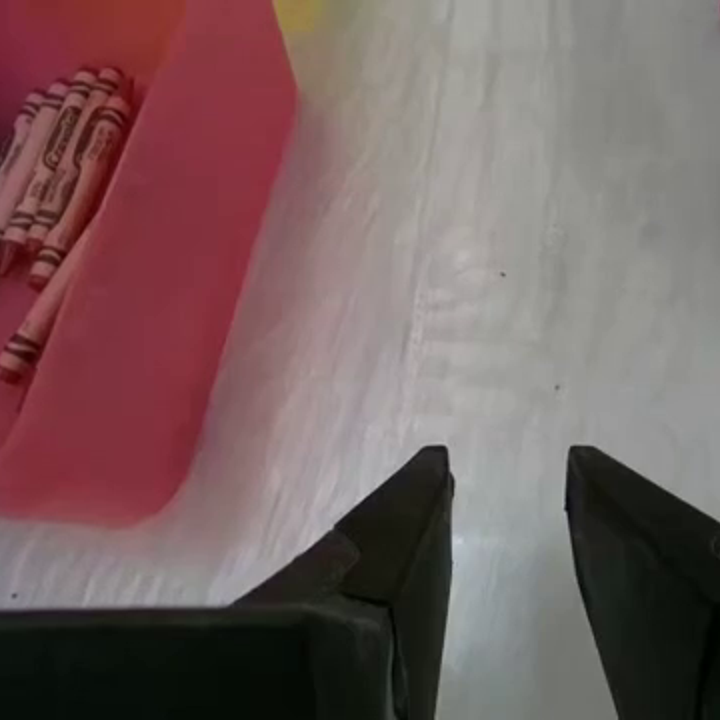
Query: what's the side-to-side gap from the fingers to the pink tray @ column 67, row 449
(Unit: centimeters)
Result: 9.0 to the left
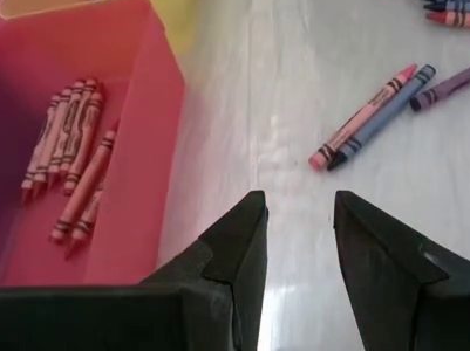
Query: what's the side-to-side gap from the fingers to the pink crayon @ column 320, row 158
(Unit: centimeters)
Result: 2.2 to the right
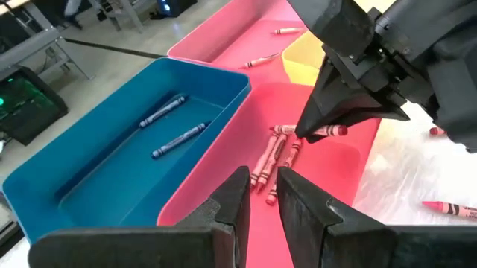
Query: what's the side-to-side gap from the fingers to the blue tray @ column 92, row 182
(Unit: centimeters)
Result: 20.7 to the left
